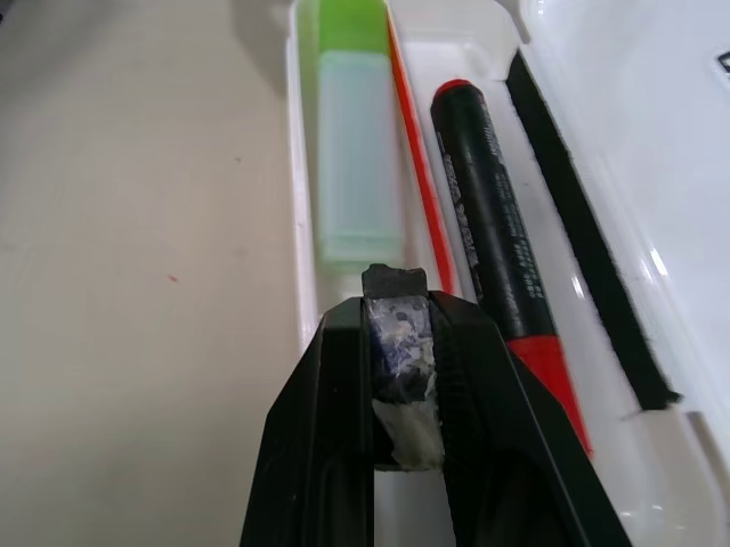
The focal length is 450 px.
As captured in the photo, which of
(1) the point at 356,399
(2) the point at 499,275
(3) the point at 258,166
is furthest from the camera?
(3) the point at 258,166

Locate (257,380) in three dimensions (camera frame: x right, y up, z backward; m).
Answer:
(-0.028, -0.029, -0.123)

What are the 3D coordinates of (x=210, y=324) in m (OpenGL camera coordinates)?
(-0.043, -0.015, -0.130)

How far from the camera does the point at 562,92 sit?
0.170 meters

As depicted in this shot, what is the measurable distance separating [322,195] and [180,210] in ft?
0.158

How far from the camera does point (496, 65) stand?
19.0cm

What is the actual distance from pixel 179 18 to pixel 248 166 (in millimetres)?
94

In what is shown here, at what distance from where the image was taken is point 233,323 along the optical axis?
0.131 m

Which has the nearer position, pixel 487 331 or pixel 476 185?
pixel 487 331

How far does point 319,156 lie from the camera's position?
0.146 m

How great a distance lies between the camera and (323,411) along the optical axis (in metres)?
0.063

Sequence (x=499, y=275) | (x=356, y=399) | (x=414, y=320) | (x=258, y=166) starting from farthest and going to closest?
1. (x=258, y=166)
2. (x=499, y=275)
3. (x=414, y=320)
4. (x=356, y=399)

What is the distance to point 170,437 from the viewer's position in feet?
0.375

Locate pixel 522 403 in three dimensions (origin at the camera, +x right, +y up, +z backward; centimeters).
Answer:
(2.3, -1.8, -6.3)

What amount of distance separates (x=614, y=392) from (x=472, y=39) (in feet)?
0.503

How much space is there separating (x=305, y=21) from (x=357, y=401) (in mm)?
153

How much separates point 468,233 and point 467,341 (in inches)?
2.80

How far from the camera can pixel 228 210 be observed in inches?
5.89

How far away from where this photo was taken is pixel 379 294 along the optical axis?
8.9 centimetres

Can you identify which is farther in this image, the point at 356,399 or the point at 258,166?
the point at 258,166

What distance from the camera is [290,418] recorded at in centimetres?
6.4

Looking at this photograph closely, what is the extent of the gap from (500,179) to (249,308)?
0.281 feet

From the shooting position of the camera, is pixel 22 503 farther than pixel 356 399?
Yes
